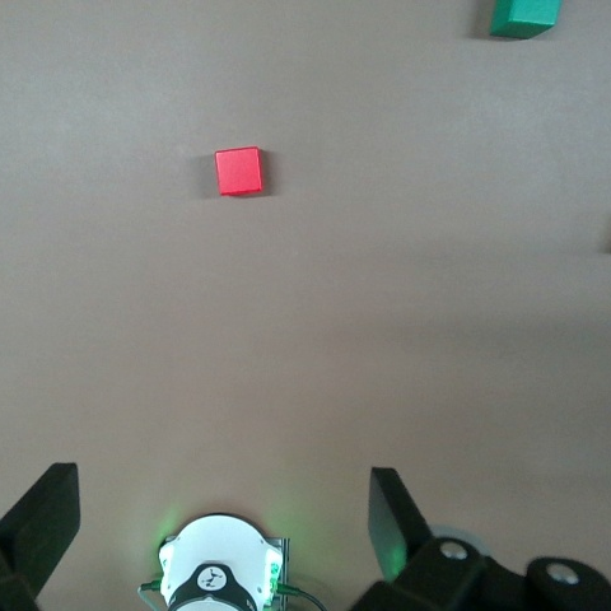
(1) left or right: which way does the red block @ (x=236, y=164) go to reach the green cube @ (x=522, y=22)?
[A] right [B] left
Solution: [A] right
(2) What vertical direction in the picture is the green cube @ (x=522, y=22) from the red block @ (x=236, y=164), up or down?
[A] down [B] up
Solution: [B] up
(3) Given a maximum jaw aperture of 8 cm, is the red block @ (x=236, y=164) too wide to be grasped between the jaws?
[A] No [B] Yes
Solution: [A] No
